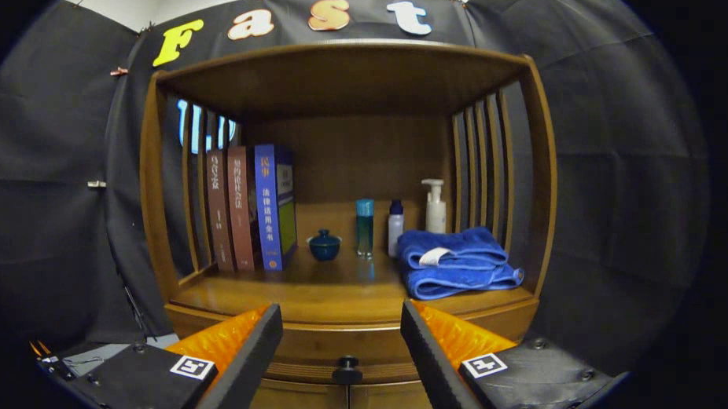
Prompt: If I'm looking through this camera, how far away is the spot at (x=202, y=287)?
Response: Estimated at 13.5 in.

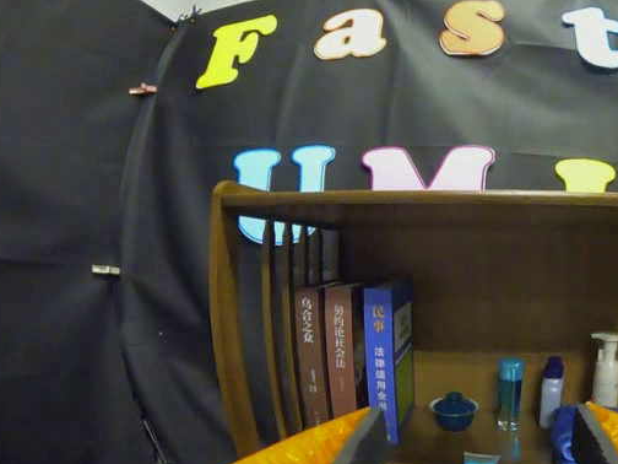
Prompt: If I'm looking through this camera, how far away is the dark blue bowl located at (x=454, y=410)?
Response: Estimated at 20.6 in.

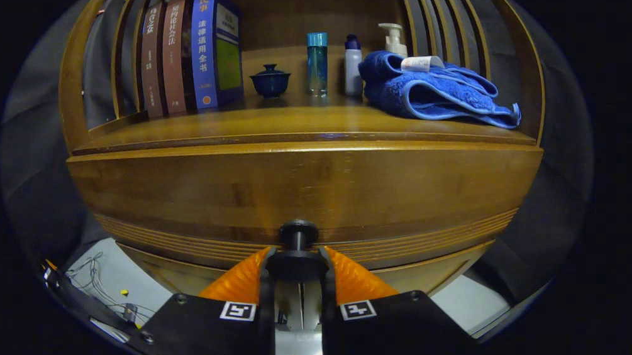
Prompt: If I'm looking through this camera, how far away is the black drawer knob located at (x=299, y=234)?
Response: Estimated at 5.3 in.

